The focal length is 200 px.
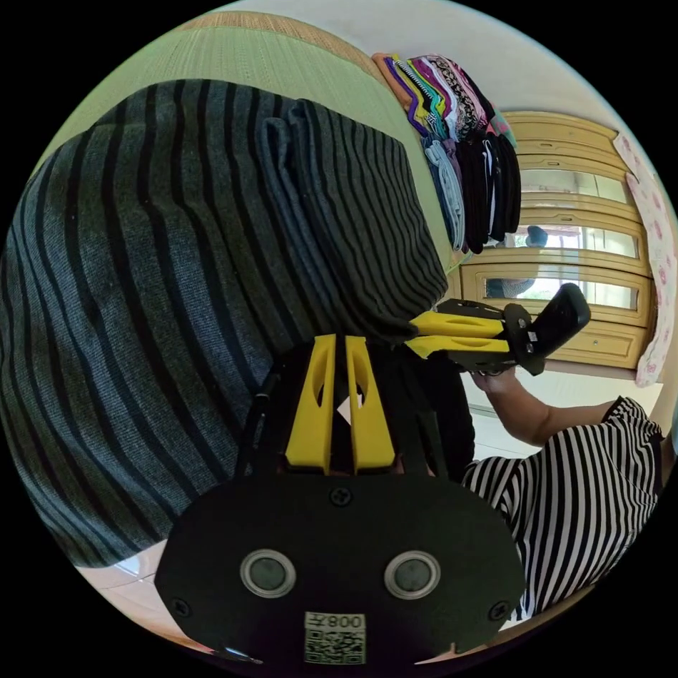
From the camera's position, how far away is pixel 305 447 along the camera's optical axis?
65mm

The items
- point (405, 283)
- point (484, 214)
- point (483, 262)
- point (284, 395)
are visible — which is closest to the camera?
point (284, 395)

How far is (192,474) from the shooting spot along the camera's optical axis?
9.6 cm

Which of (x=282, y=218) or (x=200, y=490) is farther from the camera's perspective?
(x=282, y=218)

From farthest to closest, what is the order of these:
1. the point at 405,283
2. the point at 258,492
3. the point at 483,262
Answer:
the point at 483,262 → the point at 405,283 → the point at 258,492

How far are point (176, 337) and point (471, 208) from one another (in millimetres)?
868

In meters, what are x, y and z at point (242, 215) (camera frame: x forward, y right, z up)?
(0.140, -0.081, 0.104)

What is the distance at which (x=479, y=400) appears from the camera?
5.865 ft

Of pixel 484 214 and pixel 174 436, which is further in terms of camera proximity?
pixel 484 214

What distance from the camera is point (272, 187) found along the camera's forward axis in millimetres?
152

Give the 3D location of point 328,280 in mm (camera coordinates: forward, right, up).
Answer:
(192, -10, 57)

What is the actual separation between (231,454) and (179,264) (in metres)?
0.135

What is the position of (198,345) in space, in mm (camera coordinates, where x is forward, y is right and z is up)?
(114, -93, -3)

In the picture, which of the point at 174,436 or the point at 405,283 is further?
the point at 405,283

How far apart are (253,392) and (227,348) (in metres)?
0.038

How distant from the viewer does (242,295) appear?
0.440 feet

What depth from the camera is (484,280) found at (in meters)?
1.325

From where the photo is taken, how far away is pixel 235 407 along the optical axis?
130 mm

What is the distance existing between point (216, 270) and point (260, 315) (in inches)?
1.90

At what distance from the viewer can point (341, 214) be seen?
184 millimetres

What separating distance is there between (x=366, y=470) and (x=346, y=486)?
1.4 centimetres

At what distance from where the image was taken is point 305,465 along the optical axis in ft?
0.197

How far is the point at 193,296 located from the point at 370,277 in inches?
7.04
